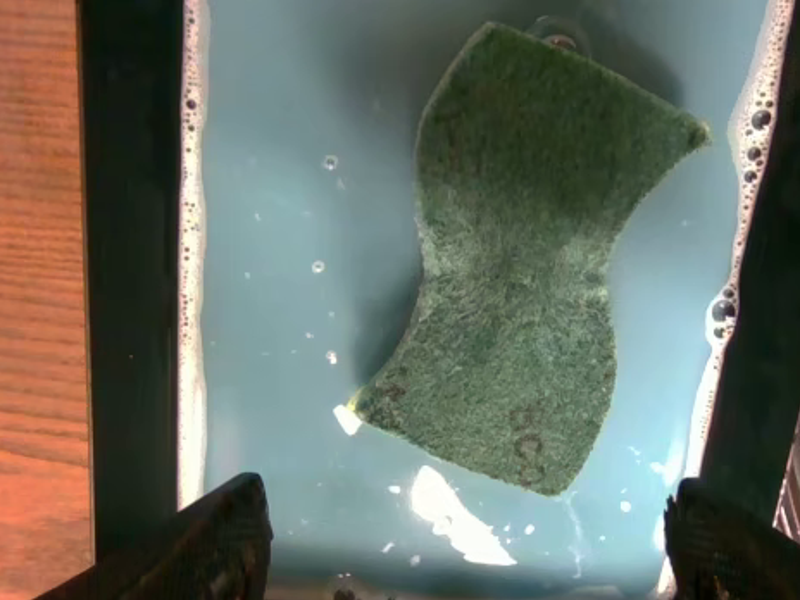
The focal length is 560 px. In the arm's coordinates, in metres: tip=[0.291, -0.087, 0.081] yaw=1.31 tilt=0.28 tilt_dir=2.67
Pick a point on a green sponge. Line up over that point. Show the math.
Green sponge: at (547, 142)
Where the gripper would land: (454, 390)
Gap right in the image ≈ 0.023 m
Gap up in the image ≈ 0.066 m
Image right, in the arm's axes = (cos(yaw), sin(yaw)) = (cos(1.31), sin(1.31)) = (0.258, 0.966)
Image up, in the arm's axes = (-sin(yaw), cos(yaw)) = (-0.966, 0.258)
Move = gap right * image right + gap up * image up = 0.023 * (0.258, 0.966) + 0.066 * (-0.966, 0.258) = (-0.058, 0.039) m
Target = tip + move = (0.291, -0.087) + (-0.058, 0.039) = (0.233, -0.048) m
Length of the move = sqrt((-0.058)^2 + 0.039^2) = 0.070 m
Already lined up (within 0.02 m)? 0.070 >= 0.02, so no
